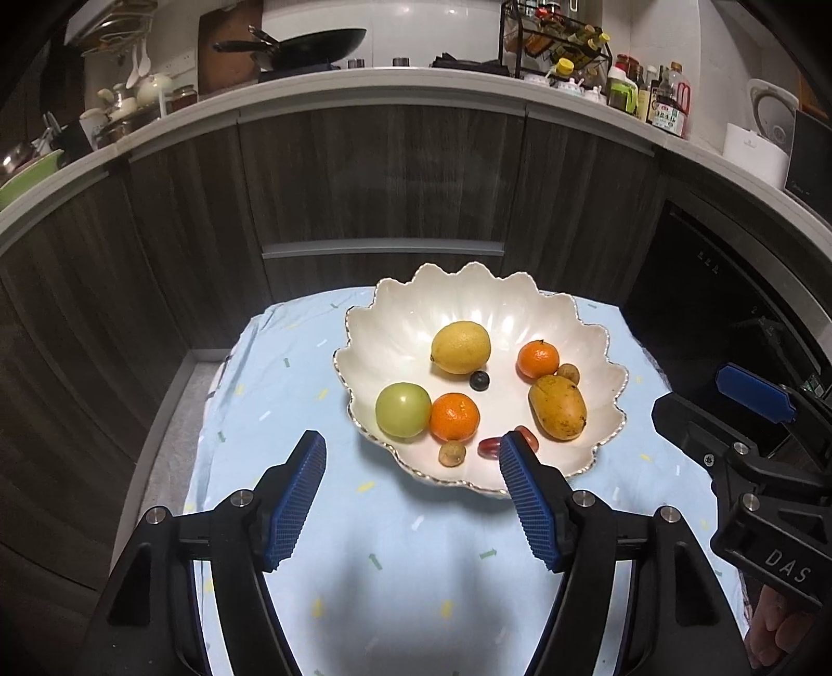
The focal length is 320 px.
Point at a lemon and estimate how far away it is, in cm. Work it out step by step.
Position in the image: (460, 348)
Edges: (431, 347), (490, 347)
Size in the image = 490 - 431 = 59 px
Physical size: about 5.9 cm
Distance from the camera = focal length * physical size / size in the image = 320 * 5.9 / 59 = 32.0 cm
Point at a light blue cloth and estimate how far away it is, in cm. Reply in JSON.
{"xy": [446, 604], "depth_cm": 18.5}
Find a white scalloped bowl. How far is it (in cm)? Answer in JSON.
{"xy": [391, 334], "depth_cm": 34.8}
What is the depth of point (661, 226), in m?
0.57
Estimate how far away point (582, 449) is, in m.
0.24
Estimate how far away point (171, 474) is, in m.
0.68
